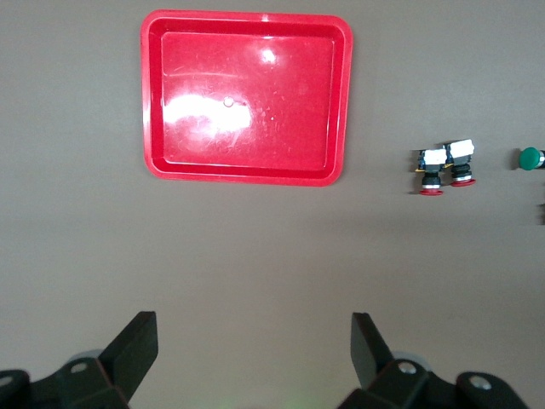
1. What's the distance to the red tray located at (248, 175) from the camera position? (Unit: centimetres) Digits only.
56.7
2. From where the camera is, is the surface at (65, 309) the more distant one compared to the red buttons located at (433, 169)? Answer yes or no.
Yes.
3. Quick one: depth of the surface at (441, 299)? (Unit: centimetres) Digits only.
62.6
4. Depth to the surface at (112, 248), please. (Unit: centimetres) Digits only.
62.4
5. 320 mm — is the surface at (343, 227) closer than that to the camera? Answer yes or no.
No.
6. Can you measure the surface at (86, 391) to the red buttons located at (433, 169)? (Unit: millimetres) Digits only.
567
